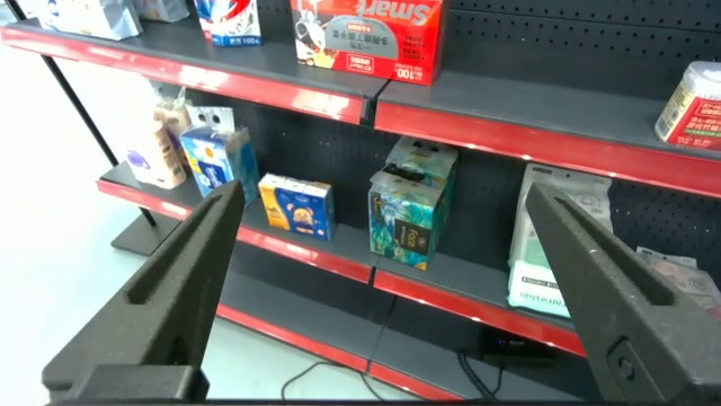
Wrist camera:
How much distance lies between the point at <544, 107> and the point at <339, 302>, point to point in cm? Leave out the unit.
81.9
How far back from the lens is the point at <697, 68> in cm? Leave out the unit.
41.7
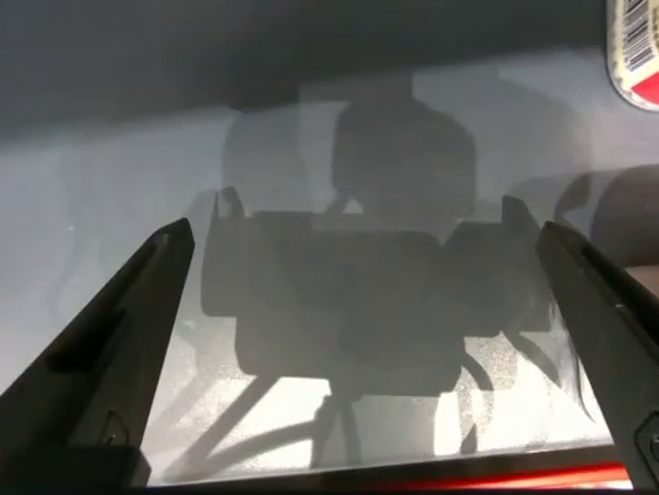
How much distance lies between the point at <479, 378> and the point at <551, 158>, point to point in cm? Leave out the unit.
7.7
How far back from the lens is the point at <648, 448> in cm? Leave out the unit.
7.9
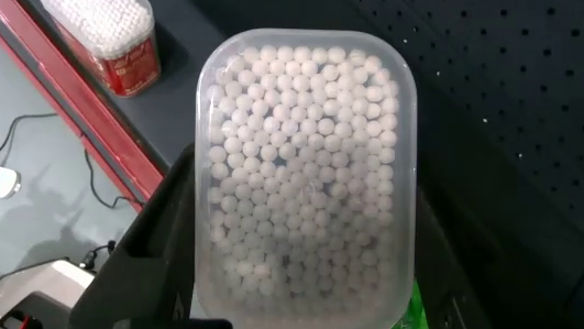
How much distance lies between the point at <266, 211> and the point at <190, 116>, point to point in cm? Leave out the unit.
26.1
How far back from the lens is the point at <465, 298> in cm? Leave out the unit.
7.8
